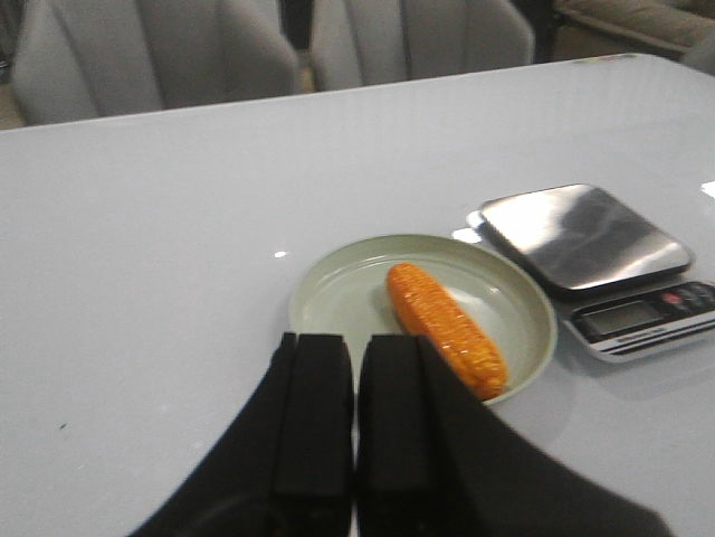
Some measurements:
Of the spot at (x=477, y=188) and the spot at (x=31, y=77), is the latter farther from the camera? Yes.
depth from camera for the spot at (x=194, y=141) 748 mm.
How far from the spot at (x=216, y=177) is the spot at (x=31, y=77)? 470 mm.
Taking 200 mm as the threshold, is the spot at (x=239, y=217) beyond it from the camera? Yes.
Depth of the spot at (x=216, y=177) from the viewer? 662 mm.
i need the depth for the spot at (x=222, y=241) 547 mm.
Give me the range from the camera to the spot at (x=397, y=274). 429 mm.
